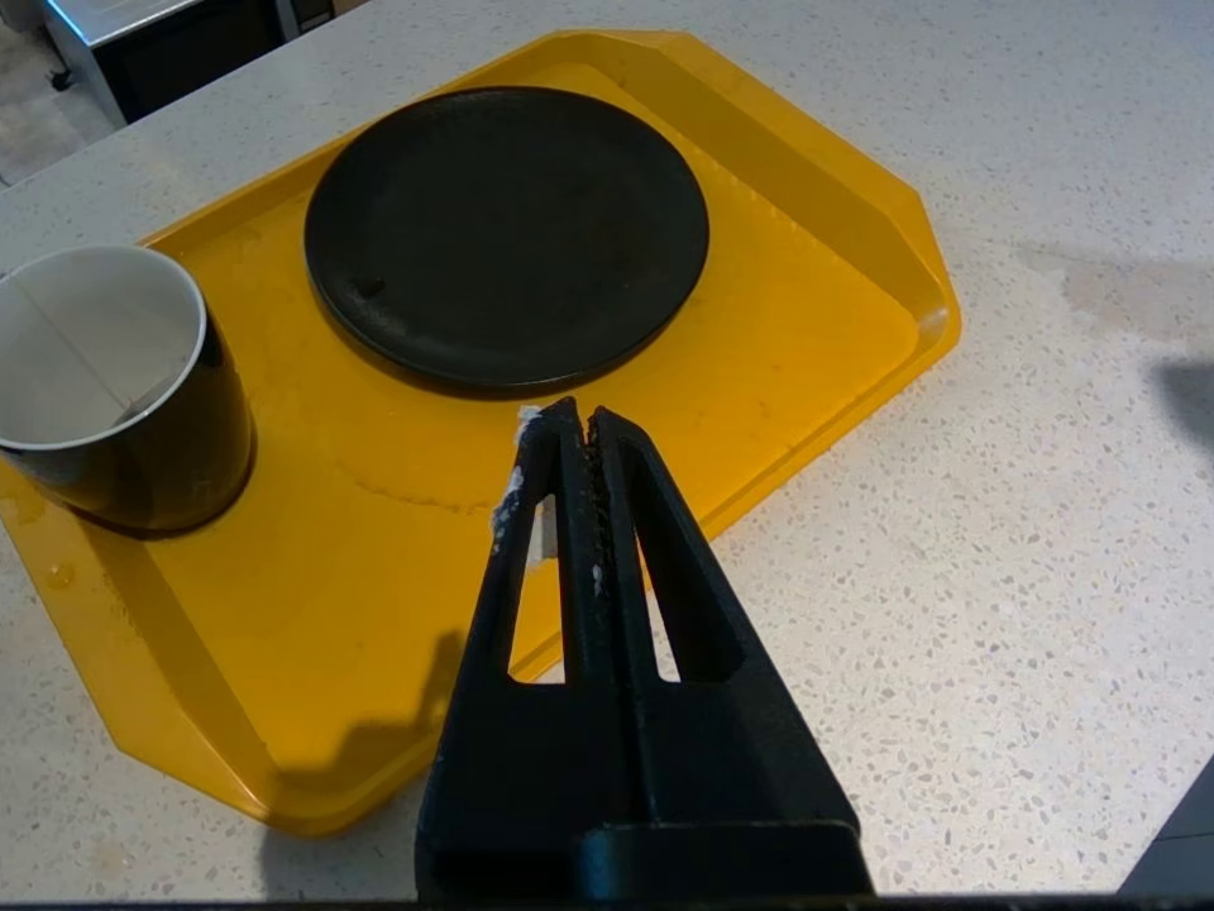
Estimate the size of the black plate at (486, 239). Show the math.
Actual size: about 20.0 cm
Edges: (305, 239), (707, 239)
Size in the image = 707 - 305 = 402 px
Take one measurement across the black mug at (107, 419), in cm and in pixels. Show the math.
Actual size: about 11.1 cm
Edges: (34, 260), (159, 532)
Size in the image = sqrt((159 - 34)^2 + (532 - 260)^2) = 299 px
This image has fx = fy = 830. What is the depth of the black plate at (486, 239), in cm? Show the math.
Distance = focal length * actual size / size in the image = 830 * 20.0 / 402 = 41.3 cm
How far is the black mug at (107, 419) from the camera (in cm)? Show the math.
Distance = focal length * actual size / size in the image = 830 * 11.1 / 299 = 30.8 cm
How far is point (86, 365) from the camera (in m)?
0.330
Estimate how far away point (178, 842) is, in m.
0.296
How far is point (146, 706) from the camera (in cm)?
29.2
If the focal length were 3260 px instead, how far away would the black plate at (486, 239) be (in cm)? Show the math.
Distance = focal length * actual size / size in the image = 3260 * 20.0 / 402 = 162.2 cm
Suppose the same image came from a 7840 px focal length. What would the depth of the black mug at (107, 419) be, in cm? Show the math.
Distance = focal length * actual size / size in the image = 7840 * 11.1 / 299 = 291.1 cm
